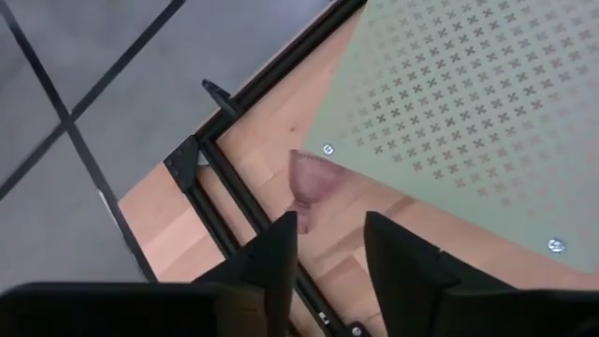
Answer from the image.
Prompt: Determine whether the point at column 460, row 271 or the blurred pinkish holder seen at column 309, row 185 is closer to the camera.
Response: It looks like the point at column 460, row 271 is nearer.

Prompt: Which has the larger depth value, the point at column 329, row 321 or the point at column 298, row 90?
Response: The point at column 298, row 90 is deeper.

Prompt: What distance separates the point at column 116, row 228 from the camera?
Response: Around 152.2 cm.

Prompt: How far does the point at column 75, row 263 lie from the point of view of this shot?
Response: The point at column 75, row 263 sits about 157.3 cm away.

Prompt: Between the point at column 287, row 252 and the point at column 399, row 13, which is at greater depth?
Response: That's the point at column 399, row 13.

